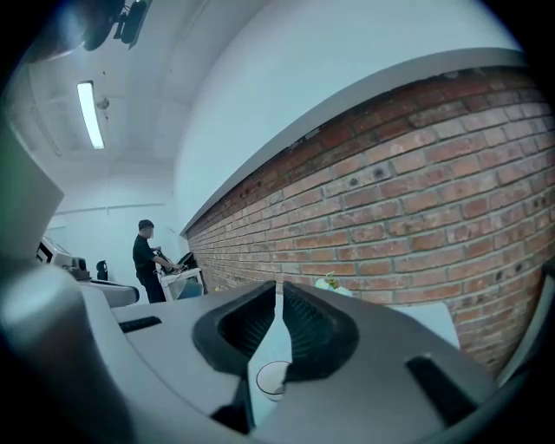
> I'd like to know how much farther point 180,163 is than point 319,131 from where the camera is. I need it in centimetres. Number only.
124.8
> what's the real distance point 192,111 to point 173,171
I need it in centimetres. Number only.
167.0
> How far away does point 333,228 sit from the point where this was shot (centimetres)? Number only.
44.9
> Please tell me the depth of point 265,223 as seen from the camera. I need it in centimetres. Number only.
69.0
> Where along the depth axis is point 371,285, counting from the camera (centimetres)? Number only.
36.4
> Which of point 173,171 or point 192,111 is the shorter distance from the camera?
point 192,111
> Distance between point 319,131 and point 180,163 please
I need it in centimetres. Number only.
217.2
